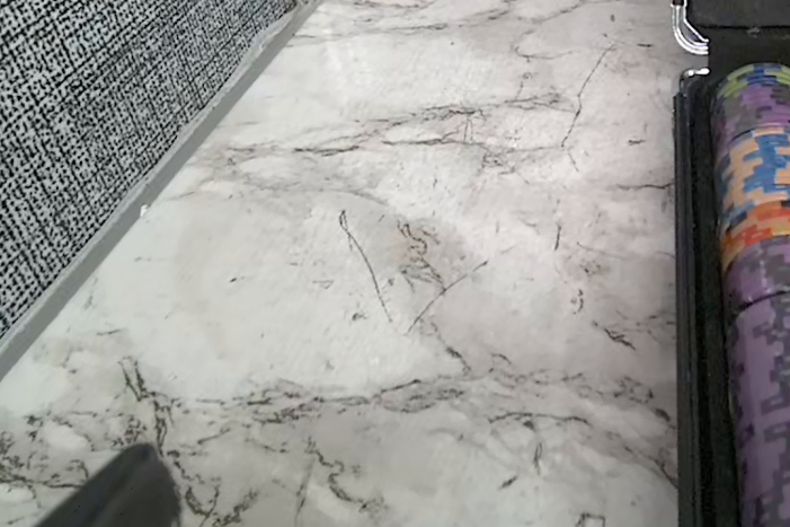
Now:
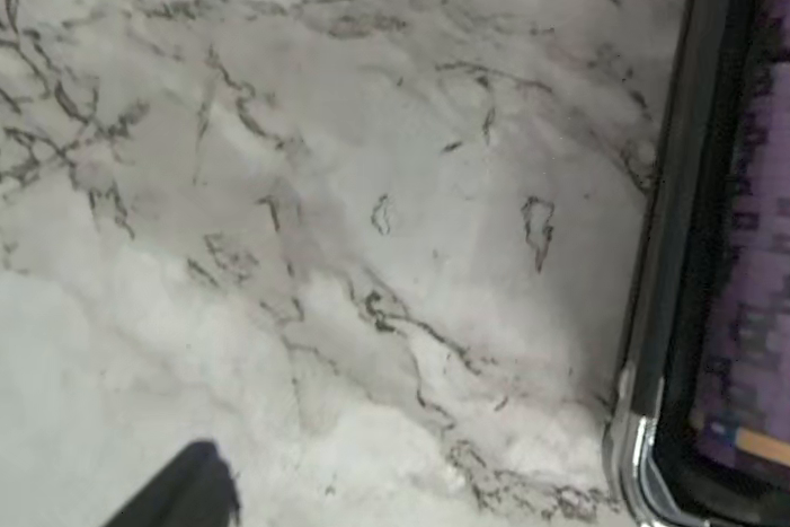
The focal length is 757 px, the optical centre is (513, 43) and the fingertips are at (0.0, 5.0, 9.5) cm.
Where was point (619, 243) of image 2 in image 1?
out of view
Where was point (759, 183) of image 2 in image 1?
[746, 402]
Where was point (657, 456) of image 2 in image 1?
out of view
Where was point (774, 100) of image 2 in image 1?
[742, 341]
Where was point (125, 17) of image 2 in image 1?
[245, 428]
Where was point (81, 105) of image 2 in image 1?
[205, 502]
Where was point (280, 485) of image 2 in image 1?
out of view
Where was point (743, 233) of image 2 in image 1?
[745, 447]
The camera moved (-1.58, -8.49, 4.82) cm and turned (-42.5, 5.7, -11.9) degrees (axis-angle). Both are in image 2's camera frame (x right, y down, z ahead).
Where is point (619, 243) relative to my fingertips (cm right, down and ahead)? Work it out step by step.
Same point in image 1: out of view, so can't triangulate
Depth by eye ≈ 18.1 cm
Right of the camera ≈ 2.5 cm
Down from the camera ≈ 4.5 cm
Offset = (right, down, depth) − fingertips = (2.5, 4.5, 18.1) − (0.0, 5.0, 9.5) = (2.5, -0.5, 8.6) cm
If I closed now, would that point be between the fingertips? no
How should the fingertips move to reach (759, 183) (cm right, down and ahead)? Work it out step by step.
Same point in image 1: (746, 402)
Lens distortion: small
With the camera's turn undone = (746, 402) rotated by (42.5, -5.7, 11.9) degrees = (636, -158)
Shift in y = -158 − 183 = -341 px
Pixels from centre = -158 − 43 = -201 px
Depth = (focal length × move down − pixels from centre × move ahead) ÷ shift = (757 × (-8.49) − (-201) × 4.82) ÷ (-341) = (-6426.93 − (-968.82)) ÷ (-341) = -5458.11 ÷ (-341) = 16.0 cm
Right of the camera ≈ 5.2 cm
Down from the camera ≈ 2.8 cm
Offset = (right, down, depth) − fingertips = (5.2, 2.8, 16.0) − (0.0, 5.0, 9.5) = (5.2, -2.2, 6.5) cm
If I closed now, would that point be between the fingertips? no
